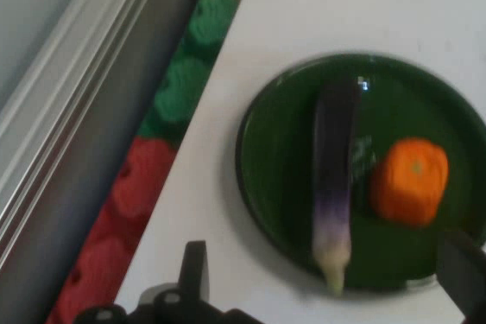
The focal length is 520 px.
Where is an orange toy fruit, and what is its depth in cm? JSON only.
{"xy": [410, 180], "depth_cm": 42.2}
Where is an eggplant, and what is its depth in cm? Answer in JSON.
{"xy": [334, 183], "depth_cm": 41.9}
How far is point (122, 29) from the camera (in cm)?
64.5
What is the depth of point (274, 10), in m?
0.564
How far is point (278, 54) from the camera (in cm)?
53.6
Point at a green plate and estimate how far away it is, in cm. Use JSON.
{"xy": [274, 163], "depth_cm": 47.1}
